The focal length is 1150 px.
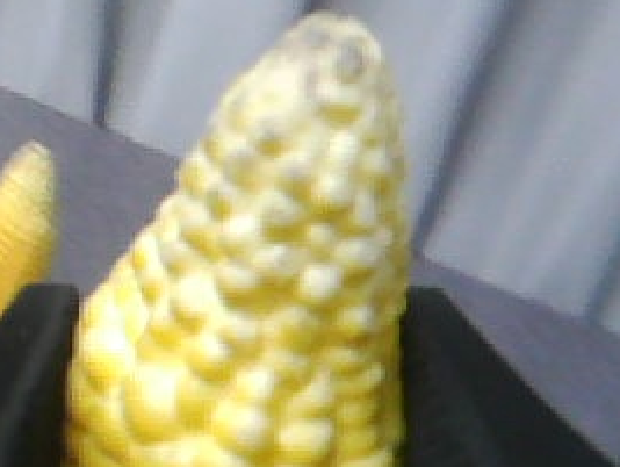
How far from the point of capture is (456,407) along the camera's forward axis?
95mm

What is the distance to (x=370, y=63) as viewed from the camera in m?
0.106

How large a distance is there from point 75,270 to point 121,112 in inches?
6.16

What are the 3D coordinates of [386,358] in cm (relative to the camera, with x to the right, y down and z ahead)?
(0.7, 1.1, 10.7)

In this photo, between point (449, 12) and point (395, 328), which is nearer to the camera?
point (395, 328)

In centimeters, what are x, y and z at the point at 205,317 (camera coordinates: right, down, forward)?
(-0.9, 0.7, 10.2)

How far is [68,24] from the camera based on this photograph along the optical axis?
801 millimetres

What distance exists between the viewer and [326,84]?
103mm

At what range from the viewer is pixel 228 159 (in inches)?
4.03

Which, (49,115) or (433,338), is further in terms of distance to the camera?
(49,115)

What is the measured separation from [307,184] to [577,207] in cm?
69.0

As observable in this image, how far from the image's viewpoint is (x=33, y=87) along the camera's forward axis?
862mm

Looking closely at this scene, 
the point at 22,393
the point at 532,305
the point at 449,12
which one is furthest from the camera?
the point at 532,305

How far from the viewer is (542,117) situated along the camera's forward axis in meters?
0.759

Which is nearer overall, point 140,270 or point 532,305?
point 140,270

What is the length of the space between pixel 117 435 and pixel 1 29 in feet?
2.622

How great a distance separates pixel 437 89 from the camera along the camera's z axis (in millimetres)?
738

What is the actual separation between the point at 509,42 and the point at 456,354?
0.638m

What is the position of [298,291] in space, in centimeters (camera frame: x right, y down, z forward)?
(-0.1, 0.5, 10.1)

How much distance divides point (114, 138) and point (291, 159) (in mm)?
770

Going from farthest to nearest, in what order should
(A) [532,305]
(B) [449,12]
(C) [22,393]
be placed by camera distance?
1. (A) [532,305]
2. (B) [449,12]
3. (C) [22,393]

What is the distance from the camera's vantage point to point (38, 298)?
0.367ft
